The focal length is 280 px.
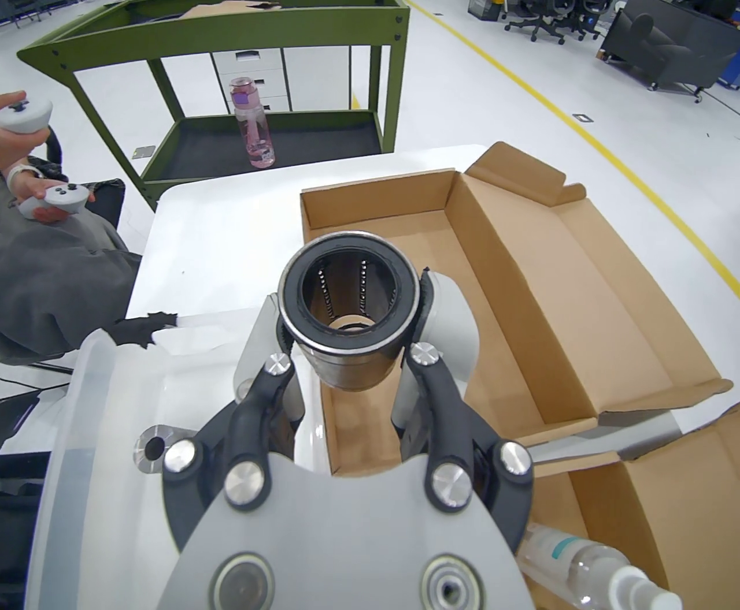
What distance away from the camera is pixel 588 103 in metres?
1.939

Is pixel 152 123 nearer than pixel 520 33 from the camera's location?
Yes

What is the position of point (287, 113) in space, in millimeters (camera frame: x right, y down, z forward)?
(-238, -579, 870)

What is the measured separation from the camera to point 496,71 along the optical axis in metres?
2.208

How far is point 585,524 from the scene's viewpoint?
215 millimetres

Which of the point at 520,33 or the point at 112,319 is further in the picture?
the point at 520,33

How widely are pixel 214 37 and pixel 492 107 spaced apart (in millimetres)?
2015

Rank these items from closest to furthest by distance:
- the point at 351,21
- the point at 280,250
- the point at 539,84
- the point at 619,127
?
the point at 280,250 < the point at 351,21 < the point at 619,127 < the point at 539,84

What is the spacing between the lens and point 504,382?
28.3 cm

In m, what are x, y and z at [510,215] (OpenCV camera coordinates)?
(0.190, -0.100, 0.345)

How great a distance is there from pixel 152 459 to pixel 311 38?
2.140 ft

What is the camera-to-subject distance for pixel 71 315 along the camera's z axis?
37.0cm

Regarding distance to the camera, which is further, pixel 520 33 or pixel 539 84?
pixel 520 33

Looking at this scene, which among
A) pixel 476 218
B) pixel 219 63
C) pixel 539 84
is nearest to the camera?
pixel 476 218

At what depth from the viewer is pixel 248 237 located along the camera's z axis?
0.410m

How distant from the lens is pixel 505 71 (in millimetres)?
2206

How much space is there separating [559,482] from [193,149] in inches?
44.75

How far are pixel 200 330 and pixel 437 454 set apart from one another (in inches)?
9.33

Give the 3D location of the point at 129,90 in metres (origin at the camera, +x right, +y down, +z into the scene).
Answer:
(-1.942, -1.706, 2.147)

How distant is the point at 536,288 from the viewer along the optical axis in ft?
0.880

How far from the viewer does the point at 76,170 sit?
155.5cm

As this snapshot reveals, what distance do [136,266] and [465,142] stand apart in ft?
5.764

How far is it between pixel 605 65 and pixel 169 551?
4251mm
